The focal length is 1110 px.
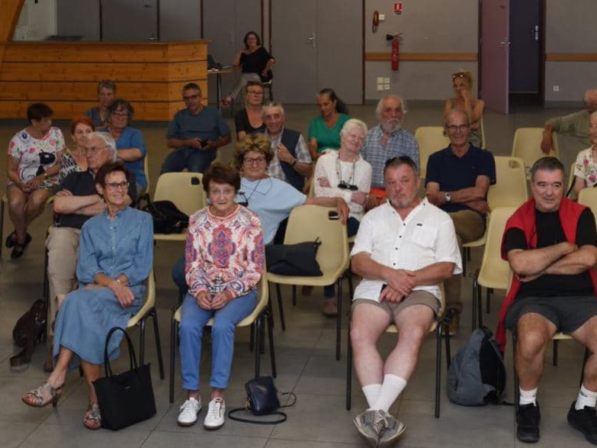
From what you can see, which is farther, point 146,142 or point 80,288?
point 146,142

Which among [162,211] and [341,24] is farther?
[341,24]

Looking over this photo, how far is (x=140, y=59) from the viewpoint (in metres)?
14.8

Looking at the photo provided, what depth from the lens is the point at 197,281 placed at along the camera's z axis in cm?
521

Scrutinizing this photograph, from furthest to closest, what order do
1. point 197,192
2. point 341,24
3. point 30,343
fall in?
point 341,24 > point 197,192 > point 30,343

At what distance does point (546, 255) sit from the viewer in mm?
4926

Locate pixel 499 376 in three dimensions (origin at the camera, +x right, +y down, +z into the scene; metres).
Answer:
(0.91, 0.69, 5.01)

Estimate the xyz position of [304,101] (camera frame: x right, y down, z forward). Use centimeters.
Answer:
(10, -200, 1811)

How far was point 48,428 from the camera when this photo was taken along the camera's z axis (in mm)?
4902

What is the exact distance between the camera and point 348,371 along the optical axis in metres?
5.06

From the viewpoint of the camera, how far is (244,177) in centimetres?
624

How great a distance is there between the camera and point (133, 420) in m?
4.88

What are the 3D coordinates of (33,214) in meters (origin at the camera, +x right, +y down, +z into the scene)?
(-1.87, -0.06, 7.79)

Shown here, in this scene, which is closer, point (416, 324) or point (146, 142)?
point (416, 324)

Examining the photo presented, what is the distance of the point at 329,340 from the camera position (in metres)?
6.07

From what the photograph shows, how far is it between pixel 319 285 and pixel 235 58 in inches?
438

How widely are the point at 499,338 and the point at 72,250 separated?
224cm

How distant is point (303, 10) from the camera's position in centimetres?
1777

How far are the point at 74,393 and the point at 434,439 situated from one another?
5.82 feet

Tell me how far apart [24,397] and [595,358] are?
2513 mm

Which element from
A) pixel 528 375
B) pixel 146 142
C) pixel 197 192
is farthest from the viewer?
pixel 146 142

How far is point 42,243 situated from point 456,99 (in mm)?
3469

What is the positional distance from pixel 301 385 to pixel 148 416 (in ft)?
2.68
